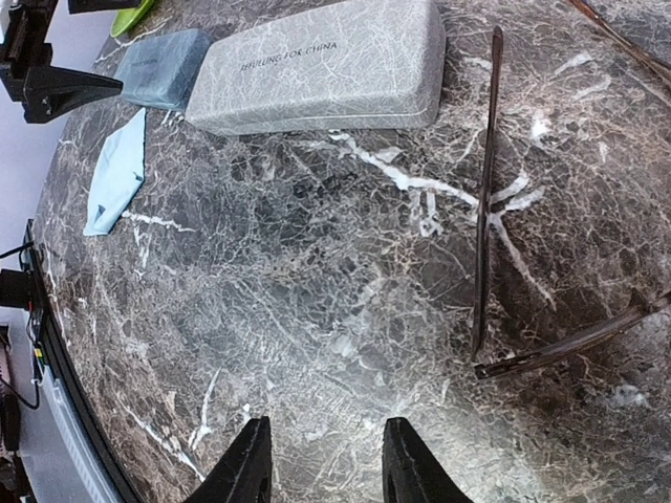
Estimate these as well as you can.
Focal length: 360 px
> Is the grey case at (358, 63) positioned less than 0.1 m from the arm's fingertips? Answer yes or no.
no
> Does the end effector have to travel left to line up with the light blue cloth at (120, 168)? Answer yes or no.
yes
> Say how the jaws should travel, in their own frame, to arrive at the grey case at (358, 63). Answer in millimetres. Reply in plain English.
The fingertips will meet the grey case at (358, 63) after a gripper-frame move of 14 mm to the right, 101 mm up and 108 mm forward.
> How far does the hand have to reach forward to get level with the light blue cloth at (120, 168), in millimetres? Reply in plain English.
Measured along the approach axis, the fingertips are short of the light blue cloth at (120, 168) by 271 mm.
